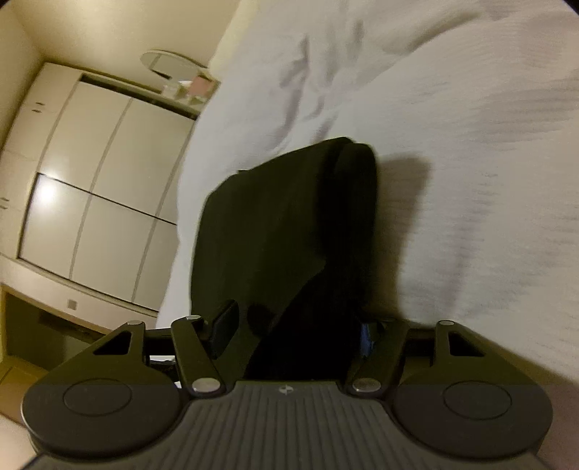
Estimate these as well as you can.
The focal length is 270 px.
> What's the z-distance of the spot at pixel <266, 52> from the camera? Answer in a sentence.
I'd estimate 0.42 m.
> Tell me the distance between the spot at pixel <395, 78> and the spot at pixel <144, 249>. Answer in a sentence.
My estimate is 2.30 m.
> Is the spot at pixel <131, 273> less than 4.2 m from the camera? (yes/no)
Yes.
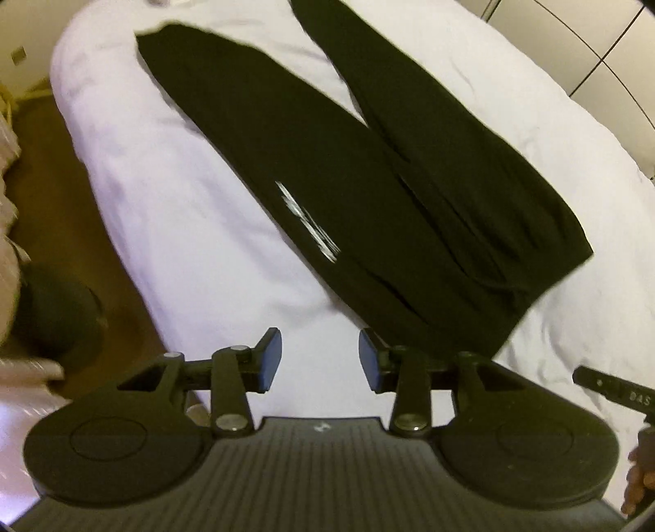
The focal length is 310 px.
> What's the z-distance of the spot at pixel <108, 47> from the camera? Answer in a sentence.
I'd estimate 0.43 m.
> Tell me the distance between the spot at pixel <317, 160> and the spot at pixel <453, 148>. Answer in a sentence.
My estimate is 0.24 m.
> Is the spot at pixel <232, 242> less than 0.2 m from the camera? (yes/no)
No.
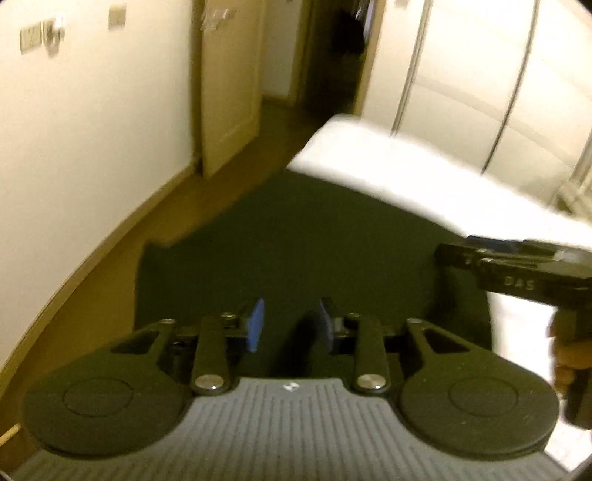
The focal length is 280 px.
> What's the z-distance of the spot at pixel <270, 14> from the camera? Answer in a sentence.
I'd estimate 2.30 m.
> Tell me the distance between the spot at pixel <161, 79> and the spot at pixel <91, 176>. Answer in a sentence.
My estimate is 0.57 m.
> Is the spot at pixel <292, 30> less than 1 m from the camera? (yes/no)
No.
